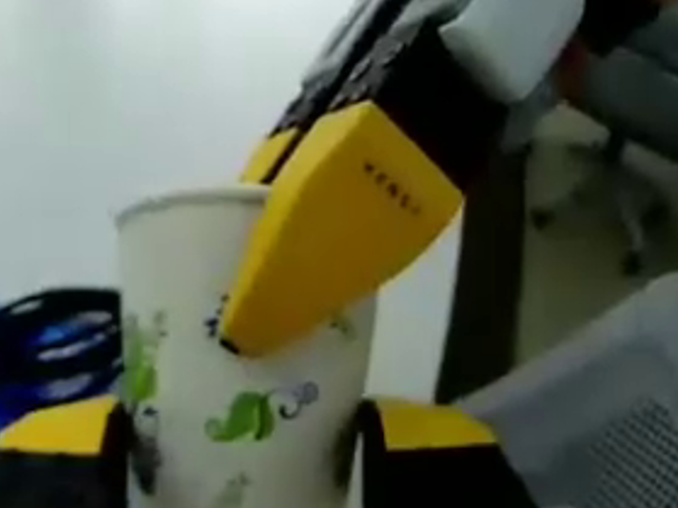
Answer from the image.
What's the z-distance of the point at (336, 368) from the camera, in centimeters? 10.6 centimeters
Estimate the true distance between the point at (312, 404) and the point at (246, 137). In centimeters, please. 37.0 centimeters
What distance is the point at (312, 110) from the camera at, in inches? 4.8 inches
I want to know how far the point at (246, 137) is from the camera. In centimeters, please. 44.0 centimeters
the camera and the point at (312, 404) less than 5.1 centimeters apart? no
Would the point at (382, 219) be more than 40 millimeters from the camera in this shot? yes
